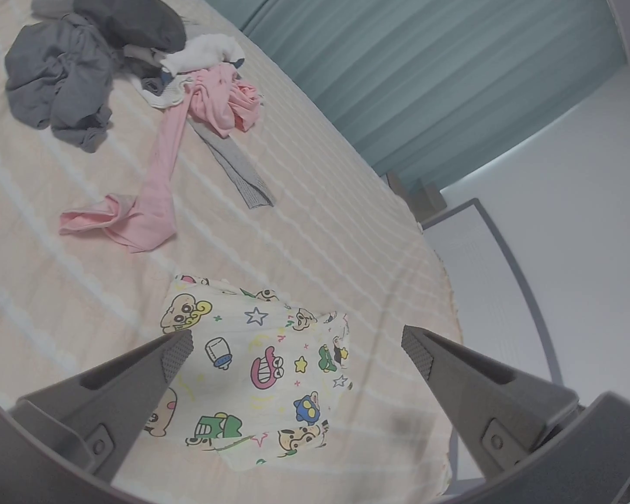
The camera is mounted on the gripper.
the spot at pixel (329, 353) or the spot at pixel (282, 382) in front:
spot at pixel (282, 382)
farther of the spot at pixel (191, 250) and the spot at pixel (342, 275):
spot at pixel (342, 275)
excess range of the spot at pixel (200, 116) relative to the spot at pixel (232, 392) (cm):
13.0
the spot at pixel (475, 212) depth (cm):
122.9
